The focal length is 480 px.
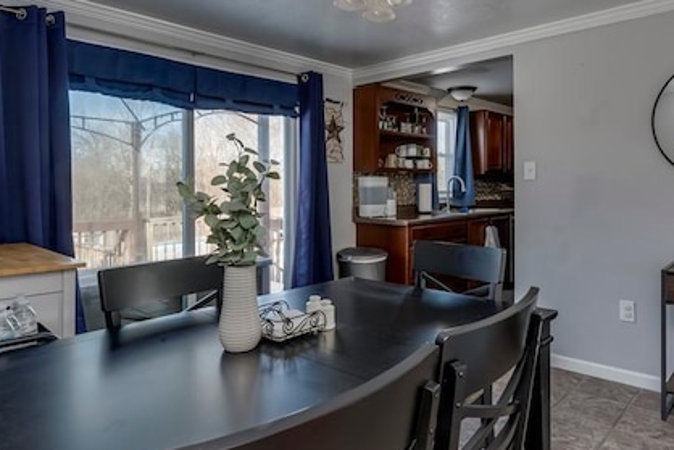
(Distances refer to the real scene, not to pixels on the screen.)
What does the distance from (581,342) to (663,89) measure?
1595 millimetres

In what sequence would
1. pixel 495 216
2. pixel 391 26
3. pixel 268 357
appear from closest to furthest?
1. pixel 268 357
2. pixel 391 26
3. pixel 495 216

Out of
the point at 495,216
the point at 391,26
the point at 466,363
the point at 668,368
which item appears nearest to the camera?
the point at 466,363

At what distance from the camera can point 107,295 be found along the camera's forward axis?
1.62 m

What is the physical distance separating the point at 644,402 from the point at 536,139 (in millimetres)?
1674

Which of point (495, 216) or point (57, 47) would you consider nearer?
point (57, 47)

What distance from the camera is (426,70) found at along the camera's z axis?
374 cm

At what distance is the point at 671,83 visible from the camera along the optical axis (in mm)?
2419

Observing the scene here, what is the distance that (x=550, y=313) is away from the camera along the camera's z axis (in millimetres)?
1294

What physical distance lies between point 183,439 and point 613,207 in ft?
8.86

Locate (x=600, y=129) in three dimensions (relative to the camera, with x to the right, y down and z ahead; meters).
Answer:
(1.62, -0.58, 2.73)

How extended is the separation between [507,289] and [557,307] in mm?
1897

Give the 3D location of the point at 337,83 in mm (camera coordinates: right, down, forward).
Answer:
(23, -1263, 4185)

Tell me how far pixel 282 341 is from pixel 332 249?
2728 millimetres

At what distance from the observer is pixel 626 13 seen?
255cm

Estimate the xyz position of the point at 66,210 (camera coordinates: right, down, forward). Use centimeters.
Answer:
(-142, -9, 271)

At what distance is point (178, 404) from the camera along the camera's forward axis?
1012 millimetres

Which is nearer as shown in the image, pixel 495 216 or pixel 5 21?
pixel 5 21

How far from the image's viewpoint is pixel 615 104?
2.65 metres

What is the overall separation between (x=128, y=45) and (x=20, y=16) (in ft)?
1.91

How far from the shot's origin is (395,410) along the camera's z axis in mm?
659

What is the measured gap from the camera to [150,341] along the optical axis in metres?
1.41

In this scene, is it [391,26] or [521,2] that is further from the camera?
[391,26]
